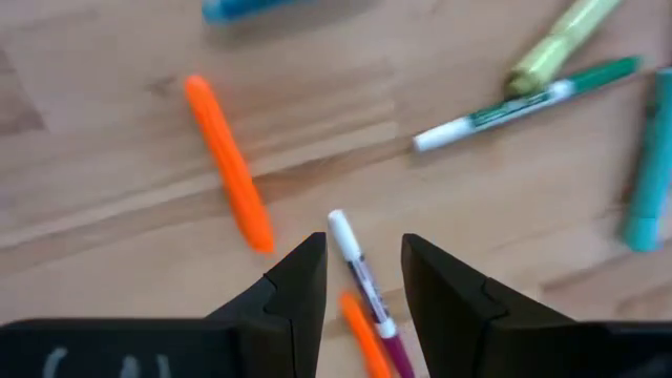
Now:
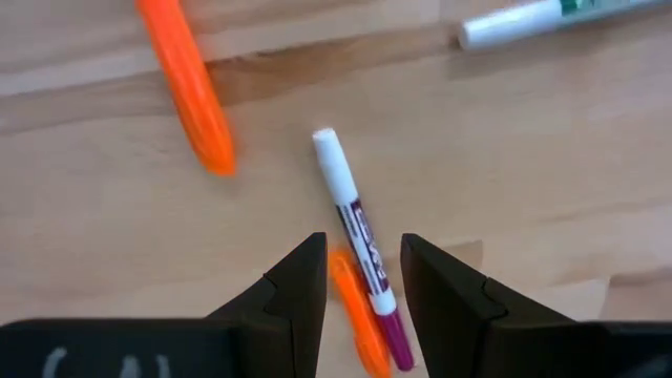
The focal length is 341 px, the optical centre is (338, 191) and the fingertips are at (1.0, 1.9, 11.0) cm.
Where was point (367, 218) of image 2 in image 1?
[370, 266]
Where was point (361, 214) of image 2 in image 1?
[366, 264]
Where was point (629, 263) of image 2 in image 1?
[552, 273]
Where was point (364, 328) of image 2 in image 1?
[372, 351]
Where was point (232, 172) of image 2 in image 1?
[271, 251]
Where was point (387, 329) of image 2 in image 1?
[391, 350]
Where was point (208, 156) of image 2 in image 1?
[254, 238]
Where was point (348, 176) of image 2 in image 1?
[353, 239]
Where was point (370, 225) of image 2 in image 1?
[373, 270]
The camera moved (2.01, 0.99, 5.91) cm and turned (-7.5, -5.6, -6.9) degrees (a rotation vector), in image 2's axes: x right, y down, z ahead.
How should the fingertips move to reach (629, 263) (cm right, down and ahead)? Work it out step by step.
In image 1: (552, 273)
Lens distortion: small
With the camera's turn undone = (552, 273) rotated by (7.5, 5.6, 6.9) degrees = (585, 259)
Parallax in x = 585 - 629 = -44 px
Pixels from centre = 585 - 338 = 247 px
Depth = (focal length * move right - pixels from centre * move ahead) / parallax = (341 * 2.01 - 247 * 5.91) / (-44) = (685.41 - 1459.77) / (-44) = -774.36 / (-44) = 17.6 cm
Right of the camera ~ 15.2 cm
Down from the camera ~ 3.7 cm
From the fingertips = (right, down, depth) - fingertips = (15.2, 3.7, 17.6) - (1.0, 1.9, 11.0) = (14.2, 1.8, 6.6) cm
Between the fingers? no
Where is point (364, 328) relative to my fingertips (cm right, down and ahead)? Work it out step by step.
In image 1: (372, 351)
Lens distortion: small
With the camera's turn undone = (372, 351) rotated by (7.5, 5.6, 6.9) degrees = (387, 306)
Parallax in x = 387 - 364 = 23 px
Pixels from centre = 387 - 338 = 49 px
Depth = (focal length * move right - pixels from centre * move ahead) / parallax = (341 * 2.01 - 49 * 5.91) / 23 = (685.41 - 289.59) / 23 = 395.82 / 23 = 17.2 cm
Right of the camera = (x - centre x) * depth / focal length = (364 - 338) * 17.2 / 341 = 1.3 cm
Down from the camera = (y - centre y) * depth / focal length = (328 - 191) * 17.2 / 341 = 6.9 cm
From the fingertips = (right, down, depth) - fingertips = (1.3, 6.9, 17.2) - (1.0, 1.9, 11.0) = (0.3, 5.0, 6.2) cm
Between the fingers? no
